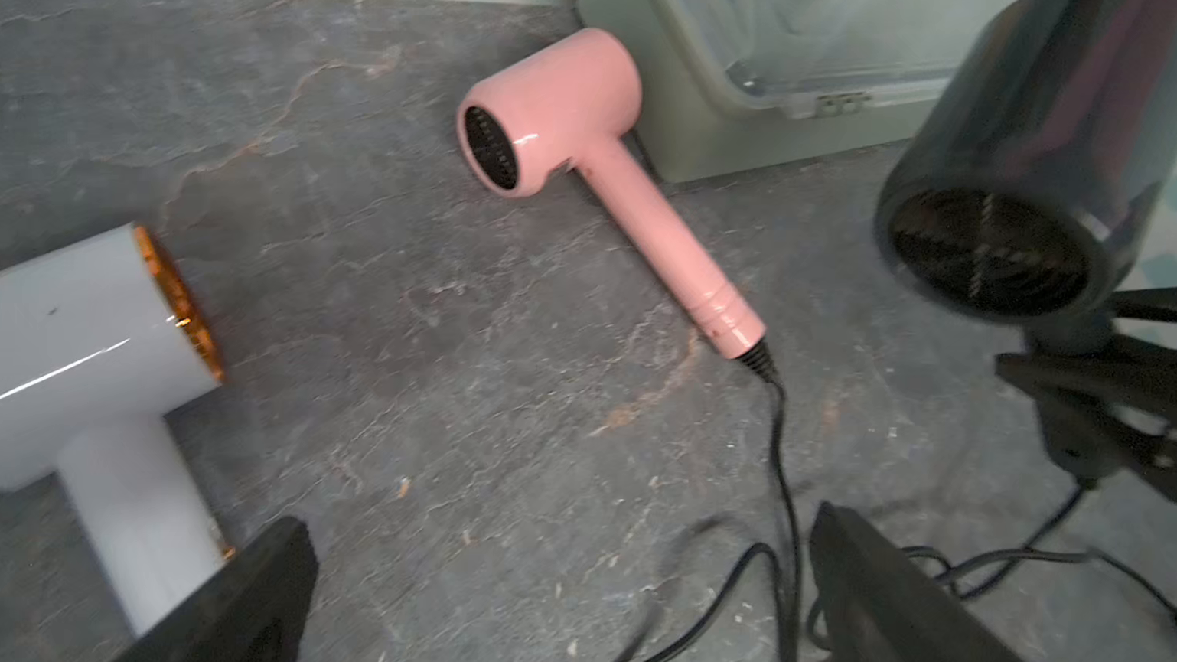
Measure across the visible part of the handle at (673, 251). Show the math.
Physical span ~ 16.3 cm
Edge pixels: (588, 143), (749, 348)
Span in the image = sqrt((749 - 588)**2 + (348 - 143)**2) = 261 px
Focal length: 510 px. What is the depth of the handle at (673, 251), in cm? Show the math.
Distance = focal length * physical span / span in the image = 510 * 16.3 / 261 = 31.9 cm
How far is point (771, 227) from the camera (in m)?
0.426
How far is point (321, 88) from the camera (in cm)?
34.4
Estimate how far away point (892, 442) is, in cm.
37.1
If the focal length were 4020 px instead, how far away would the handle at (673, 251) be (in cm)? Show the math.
Distance = focal length * physical span / span in the image = 4020 * 16.3 / 261 = 251.1 cm
